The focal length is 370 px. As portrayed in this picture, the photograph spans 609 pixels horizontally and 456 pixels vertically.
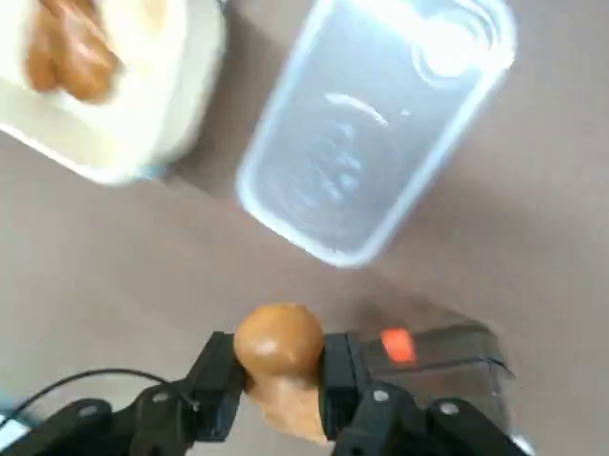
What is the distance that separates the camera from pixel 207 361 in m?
0.120

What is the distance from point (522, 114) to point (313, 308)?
0.195 metres

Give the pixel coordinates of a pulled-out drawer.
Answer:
(450, 350)

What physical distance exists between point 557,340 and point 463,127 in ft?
0.525

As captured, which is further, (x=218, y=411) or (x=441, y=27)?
(x=441, y=27)

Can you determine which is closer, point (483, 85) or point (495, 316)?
point (483, 85)

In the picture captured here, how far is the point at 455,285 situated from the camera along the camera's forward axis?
0.257m

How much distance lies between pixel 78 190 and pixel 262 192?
17.2cm

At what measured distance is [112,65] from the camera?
0.221m

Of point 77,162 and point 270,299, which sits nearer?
point 77,162

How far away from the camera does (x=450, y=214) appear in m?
0.243

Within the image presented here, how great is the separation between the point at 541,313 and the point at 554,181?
9.0 cm

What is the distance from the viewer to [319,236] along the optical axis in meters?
0.272

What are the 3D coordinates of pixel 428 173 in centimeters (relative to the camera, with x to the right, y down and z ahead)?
(8.0, -3.5, 23.7)

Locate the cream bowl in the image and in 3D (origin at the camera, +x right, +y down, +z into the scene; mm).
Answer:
[113, 104], at (-119, -77, 232)

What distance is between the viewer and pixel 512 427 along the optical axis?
0.280m

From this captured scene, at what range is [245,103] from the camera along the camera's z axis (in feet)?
0.843

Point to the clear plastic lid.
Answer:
[377,122]

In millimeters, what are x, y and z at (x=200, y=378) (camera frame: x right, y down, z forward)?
(-31, 45, 110)

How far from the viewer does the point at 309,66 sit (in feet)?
0.776
